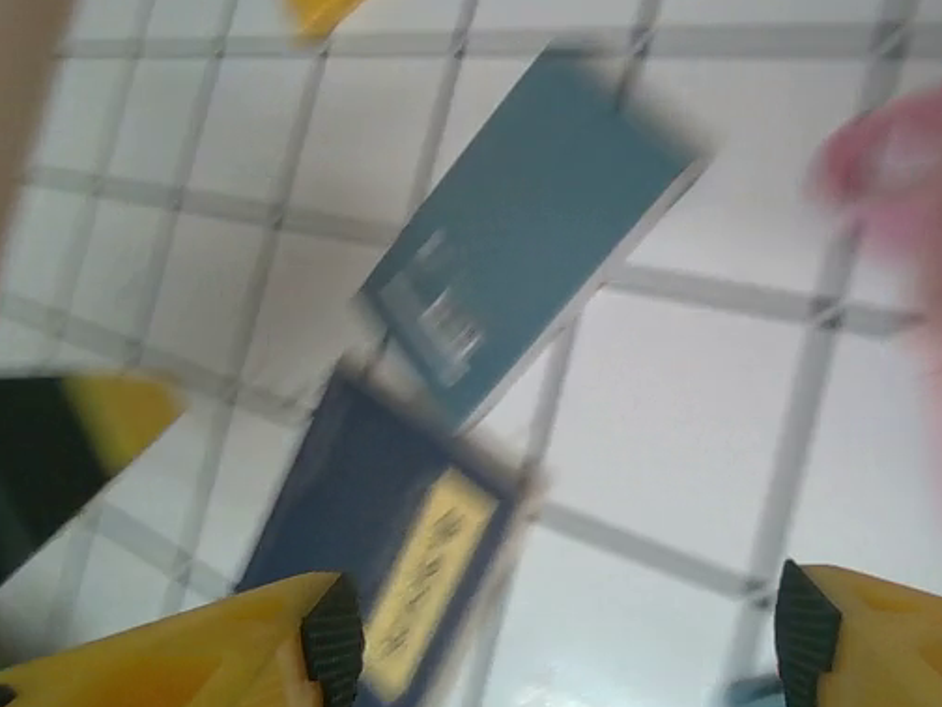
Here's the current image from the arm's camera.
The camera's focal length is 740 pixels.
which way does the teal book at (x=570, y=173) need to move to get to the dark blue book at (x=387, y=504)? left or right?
Left.
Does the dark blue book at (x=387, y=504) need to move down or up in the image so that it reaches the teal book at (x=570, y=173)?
Up.
